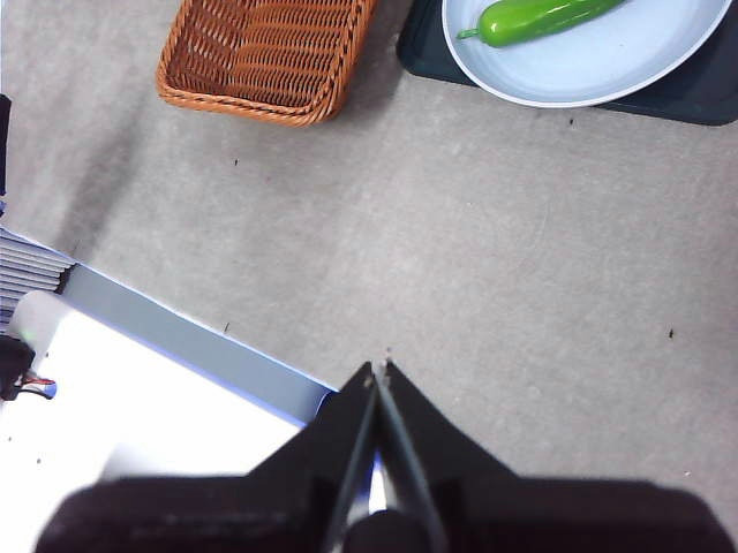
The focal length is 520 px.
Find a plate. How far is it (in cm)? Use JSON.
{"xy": [590, 63], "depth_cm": 38.3}
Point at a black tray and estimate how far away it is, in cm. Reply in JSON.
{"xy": [698, 95], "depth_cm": 35.3}
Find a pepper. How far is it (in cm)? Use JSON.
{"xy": [509, 22], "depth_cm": 38.2}
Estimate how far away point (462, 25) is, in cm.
41.0
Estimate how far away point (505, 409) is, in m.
0.364
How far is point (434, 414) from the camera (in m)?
0.101
